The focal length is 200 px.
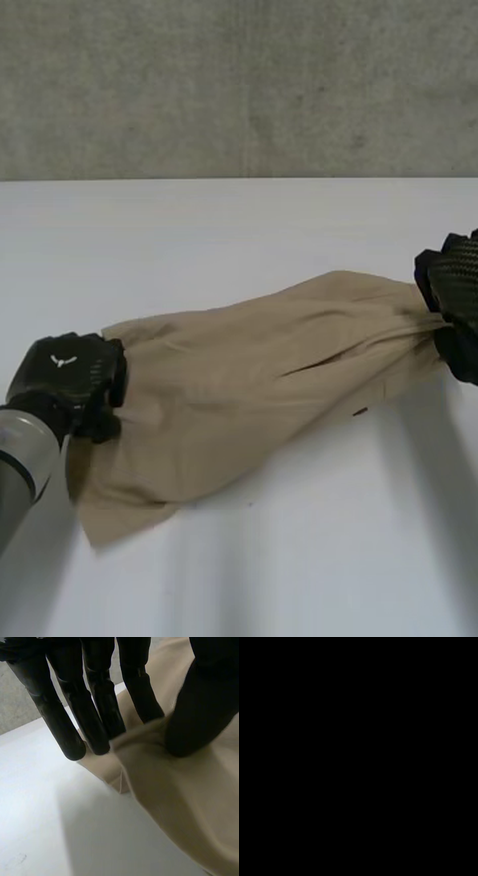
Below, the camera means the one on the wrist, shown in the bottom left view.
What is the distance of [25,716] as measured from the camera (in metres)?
0.645

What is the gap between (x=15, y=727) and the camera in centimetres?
64.5

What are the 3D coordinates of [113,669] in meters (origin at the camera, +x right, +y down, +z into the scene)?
(-0.020, -0.311, 0.696)

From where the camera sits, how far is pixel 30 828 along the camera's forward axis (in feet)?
0.813

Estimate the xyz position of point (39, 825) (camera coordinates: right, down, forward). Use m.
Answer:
(-0.100, 0.087, 0.248)

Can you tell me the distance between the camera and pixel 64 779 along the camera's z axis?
308mm

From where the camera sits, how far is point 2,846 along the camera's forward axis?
0.242 meters

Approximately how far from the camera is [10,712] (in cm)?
62.6

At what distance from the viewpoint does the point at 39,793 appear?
0.976 feet

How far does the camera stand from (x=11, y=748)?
1.636 feet

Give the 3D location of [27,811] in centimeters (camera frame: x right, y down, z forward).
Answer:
(-12.8, 7.6, 27.4)

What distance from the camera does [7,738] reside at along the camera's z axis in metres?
0.575
